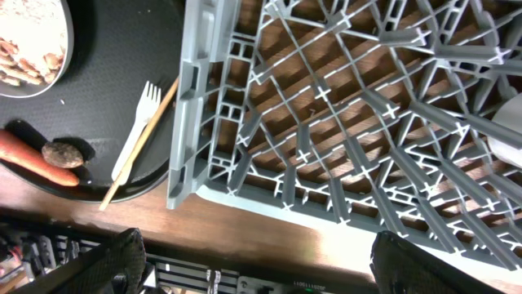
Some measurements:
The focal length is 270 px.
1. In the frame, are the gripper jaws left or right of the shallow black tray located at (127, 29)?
right
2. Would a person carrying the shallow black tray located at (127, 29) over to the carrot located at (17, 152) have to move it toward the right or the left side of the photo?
left
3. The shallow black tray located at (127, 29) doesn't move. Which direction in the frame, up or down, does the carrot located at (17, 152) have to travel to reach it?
up
